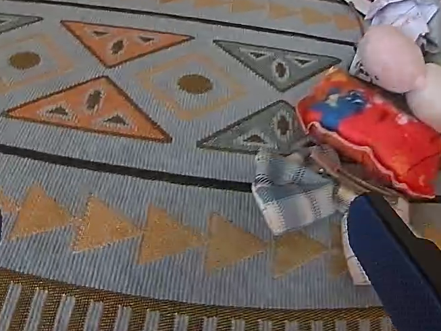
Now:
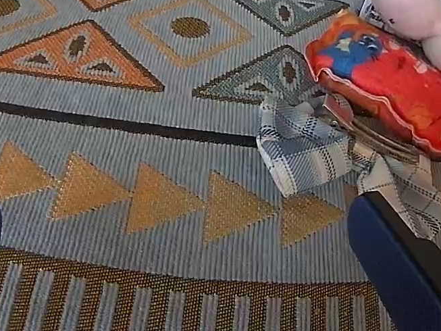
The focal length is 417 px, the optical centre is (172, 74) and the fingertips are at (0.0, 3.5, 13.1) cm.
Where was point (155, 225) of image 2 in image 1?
[163, 258]
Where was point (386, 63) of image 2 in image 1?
[370, 116]
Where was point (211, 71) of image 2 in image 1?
[213, 125]
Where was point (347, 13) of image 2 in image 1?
[337, 69]
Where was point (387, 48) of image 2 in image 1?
[372, 102]
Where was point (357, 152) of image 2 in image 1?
[341, 196]
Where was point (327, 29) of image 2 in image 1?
[318, 85]
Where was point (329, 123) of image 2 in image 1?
[317, 171]
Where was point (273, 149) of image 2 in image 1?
[265, 194]
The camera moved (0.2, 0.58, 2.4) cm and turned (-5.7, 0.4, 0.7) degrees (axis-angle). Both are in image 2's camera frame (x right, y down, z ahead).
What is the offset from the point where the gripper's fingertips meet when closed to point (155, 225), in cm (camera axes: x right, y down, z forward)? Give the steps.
Match in image 1: (163, 258)
Lens distortion: too large to triangulate
Depth by eye: about 13.6 cm
Right of the camera: about -0.6 cm
Down from the camera: about 5.2 cm
From the fingertips = (right, down, depth) - fingertips = (-0.6, 5.2, 13.6) - (0.0, 3.5, 13.1) = (-0.6, 1.7, 0.5) cm
Between the fingers? no
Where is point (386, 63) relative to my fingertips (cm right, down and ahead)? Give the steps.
Match in image 1: (370, 116)
Lens distortion: too large to triangulate
Depth by eye: about 16.8 cm
Right of the camera: about 9.6 cm
Down from the camera: about -0.5 cm
From the fingertips = (right, down, depth) - fingertips = (9.6, -0.5, 16.8) - (0.0, 3.5, 13.1) = (9.6, -4.0, 3.7) cm
Between the fingers? no
